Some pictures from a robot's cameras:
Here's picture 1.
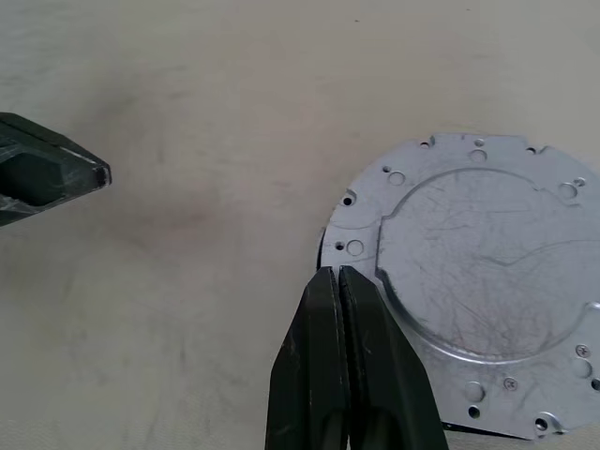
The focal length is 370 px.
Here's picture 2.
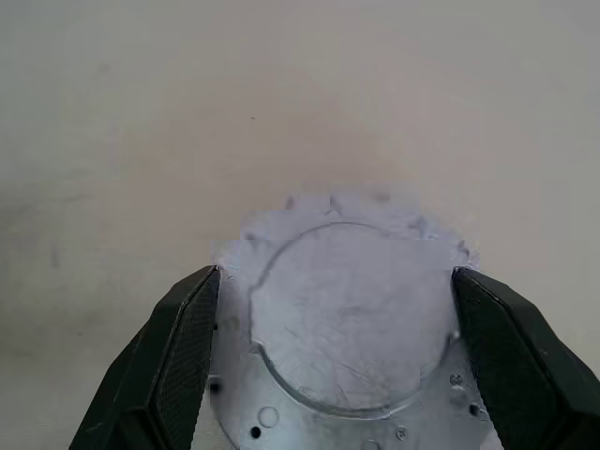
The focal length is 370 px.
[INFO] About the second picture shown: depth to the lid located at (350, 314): 9 cm.
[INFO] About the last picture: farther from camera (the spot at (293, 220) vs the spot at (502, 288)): The spot at (293, 220).
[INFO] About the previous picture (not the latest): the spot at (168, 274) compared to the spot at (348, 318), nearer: The spot at (348, 318).
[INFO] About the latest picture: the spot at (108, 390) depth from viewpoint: 6 cm.
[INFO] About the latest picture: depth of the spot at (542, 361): 7 cm.
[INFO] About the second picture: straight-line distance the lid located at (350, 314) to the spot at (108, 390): 5 cm.
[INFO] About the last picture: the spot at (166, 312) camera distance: 8 cm.
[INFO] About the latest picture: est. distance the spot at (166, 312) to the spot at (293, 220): 5 cm.
